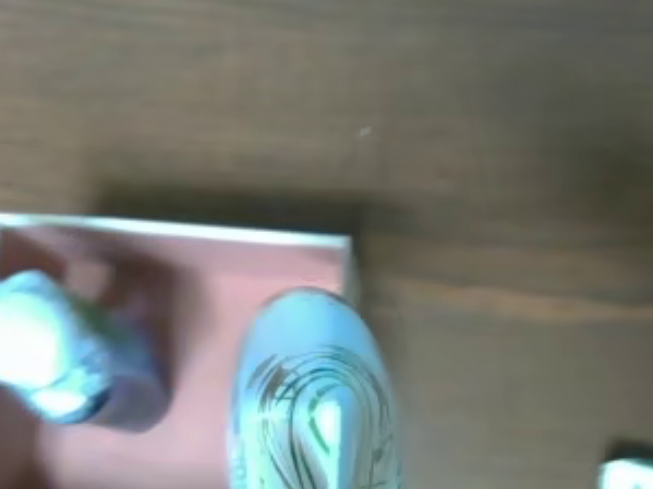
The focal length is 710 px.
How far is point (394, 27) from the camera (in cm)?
45.8
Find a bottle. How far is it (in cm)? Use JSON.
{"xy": [55, 348], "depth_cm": 31.5}
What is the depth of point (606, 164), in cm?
42.4
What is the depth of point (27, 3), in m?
0.494
